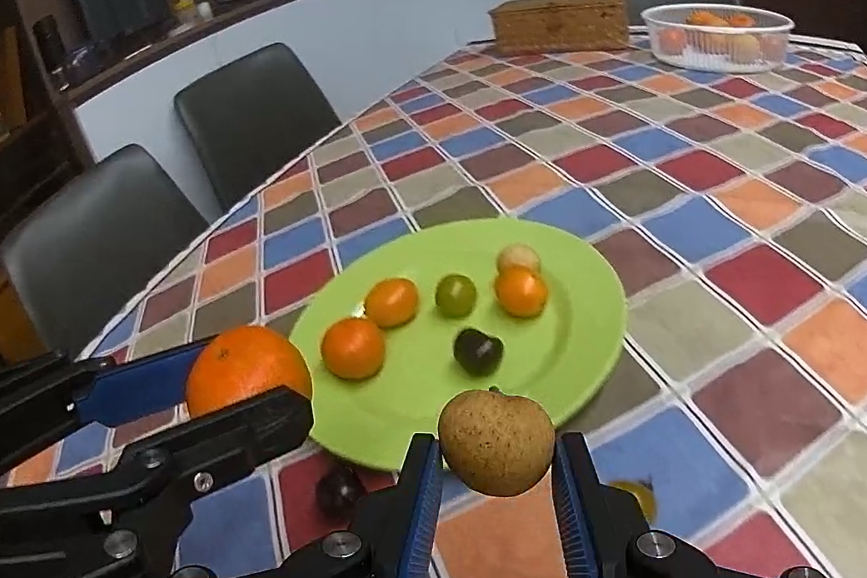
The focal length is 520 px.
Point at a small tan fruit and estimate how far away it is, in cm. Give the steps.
Location: (495, 436)
Opposite edges: (440, 443), (554, 443)
Size in pixels = 554 - 440 = 114 px
Physical size ≈ 2.7 cm
Distance = focal length * physical size / size in pixels = 520 * 2.7 / 114 = 12.3 cm
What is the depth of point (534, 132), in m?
0.579
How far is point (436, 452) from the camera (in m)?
0.113
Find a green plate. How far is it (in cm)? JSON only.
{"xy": [560, 354], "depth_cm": 29.0}
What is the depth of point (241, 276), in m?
0.458
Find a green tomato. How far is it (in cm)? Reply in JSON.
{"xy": [454, 297], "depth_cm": 33.0}
